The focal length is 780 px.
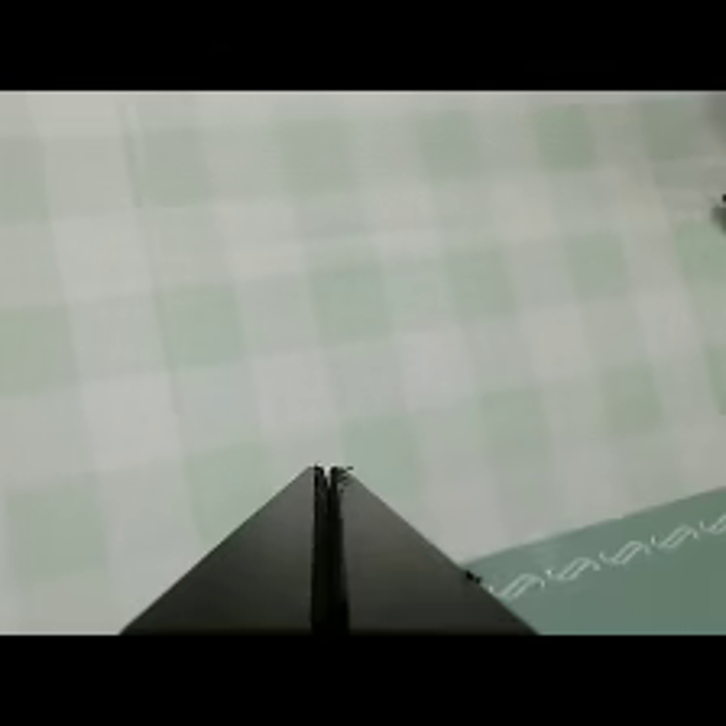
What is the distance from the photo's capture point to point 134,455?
347mm

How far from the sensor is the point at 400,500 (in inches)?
15.03

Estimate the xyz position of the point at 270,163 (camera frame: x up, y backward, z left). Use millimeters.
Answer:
(107, -391, 34)

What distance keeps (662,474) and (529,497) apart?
0.086 m

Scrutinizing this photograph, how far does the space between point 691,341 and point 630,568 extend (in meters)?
0.139

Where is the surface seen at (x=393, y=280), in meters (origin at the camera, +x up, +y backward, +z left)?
(0.049, -0.402, -0.029)

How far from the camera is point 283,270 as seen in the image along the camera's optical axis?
1.260 ft

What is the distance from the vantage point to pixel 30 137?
0.356 m

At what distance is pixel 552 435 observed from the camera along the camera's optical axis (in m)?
0.415

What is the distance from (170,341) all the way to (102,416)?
4.6cm

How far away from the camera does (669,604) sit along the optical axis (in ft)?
1.373

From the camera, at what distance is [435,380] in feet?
1.310

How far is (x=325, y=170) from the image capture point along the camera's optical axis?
1.314ft

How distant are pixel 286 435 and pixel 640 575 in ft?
0.678

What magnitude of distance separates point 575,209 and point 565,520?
176 mm

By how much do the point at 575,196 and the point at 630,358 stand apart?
0.098 m

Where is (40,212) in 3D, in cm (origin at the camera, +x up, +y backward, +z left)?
(7.4, -35.2, 13.5)

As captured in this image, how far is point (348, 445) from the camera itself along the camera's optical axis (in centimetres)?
37.9
